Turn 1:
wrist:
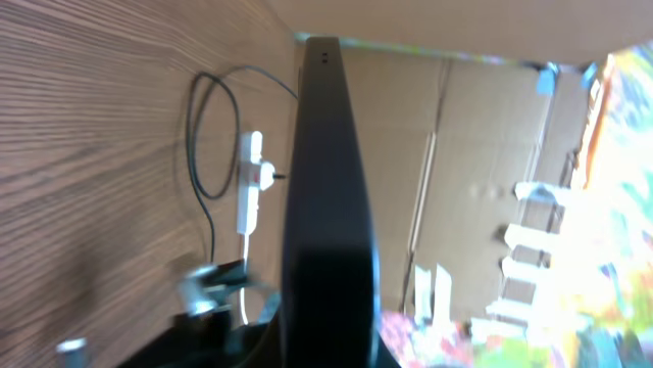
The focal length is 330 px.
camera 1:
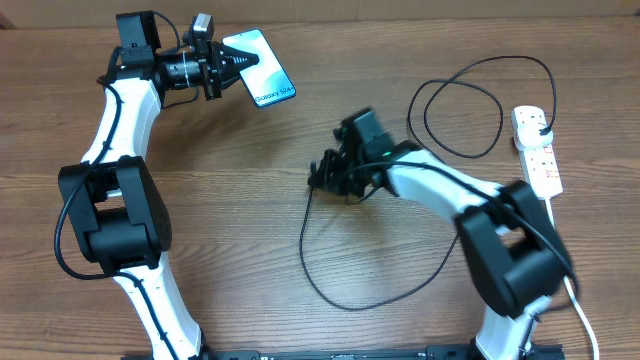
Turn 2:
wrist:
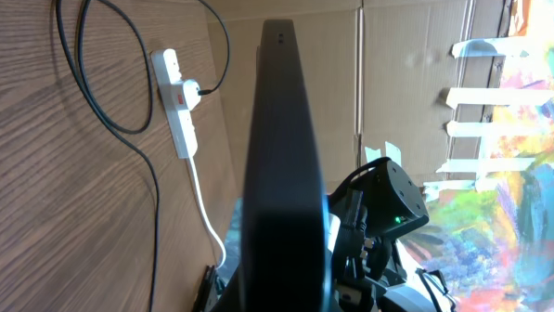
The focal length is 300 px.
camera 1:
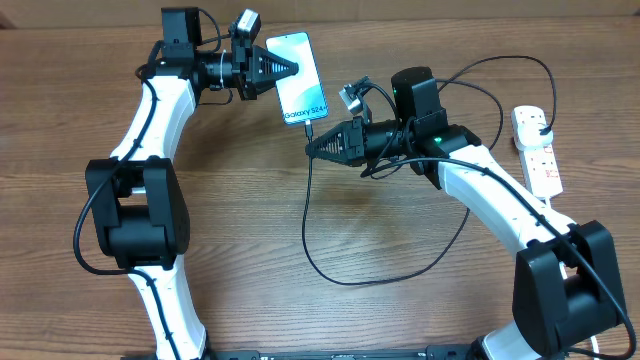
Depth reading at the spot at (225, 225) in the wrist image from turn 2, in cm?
91.0
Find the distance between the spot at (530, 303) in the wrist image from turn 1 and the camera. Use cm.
107.0
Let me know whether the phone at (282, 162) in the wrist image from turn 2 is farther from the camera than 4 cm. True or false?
true
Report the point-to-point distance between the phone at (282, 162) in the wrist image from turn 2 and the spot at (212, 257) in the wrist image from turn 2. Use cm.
76.2
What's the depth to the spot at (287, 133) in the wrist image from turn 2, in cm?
7.4
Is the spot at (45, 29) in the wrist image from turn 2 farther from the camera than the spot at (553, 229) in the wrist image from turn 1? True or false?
false
